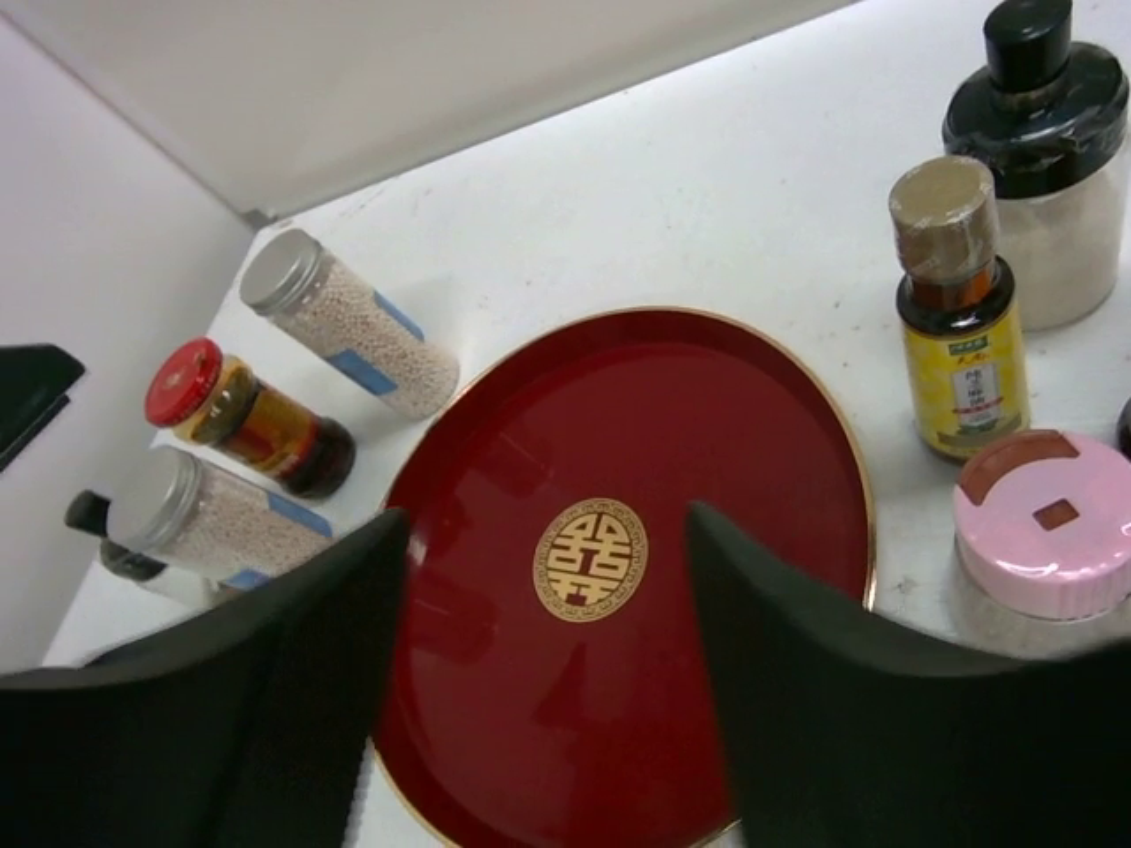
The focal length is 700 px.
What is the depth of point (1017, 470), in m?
0.197
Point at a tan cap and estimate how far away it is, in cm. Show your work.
Pixel: (941, 204)
Edges: (937, 158), (950, 281)
Apparent span = √((950 - 937)² + (281 - 158)²) = 124 px
Actual span ≈ 3.7 cm
Distance from the camera = focal length · actual span / apparent span = 700 · 3.7 / 124 = 20.9 cm
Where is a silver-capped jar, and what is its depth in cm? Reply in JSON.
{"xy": [296, 283], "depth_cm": 40.9}
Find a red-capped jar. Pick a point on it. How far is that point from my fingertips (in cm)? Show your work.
Where the fingertips would meet: pixel (545, 520), depth ≈ 14.9 cm
Red-capped jar: pixel (205, 393), depth ≈ 43.7 cm
Ahead = object depth - fingertip depth = 43.7 - 14.9 = 28.8 cm
Right of the fingertips ≈ -22.4 cm
Down from the fingertips ≈ -4.3 cm
Straight-line distance = √(ahead² + right² + down²) = √(28.8² + (-22.4)² + (-4.3)²) = 36.7 cm
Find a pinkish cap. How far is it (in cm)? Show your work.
Pixel: (1043, 502)
Edges: (1041, 431), (1041, 617)
Apparent span = 617 - 431 = 186 px
Actual span ≈ 5.3 cm
Distance from the camera = focal length · actual span / apparent span = 700 · 5.3 / 186 = 19.9 cm
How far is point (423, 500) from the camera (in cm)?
46.0
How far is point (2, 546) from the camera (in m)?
0.668
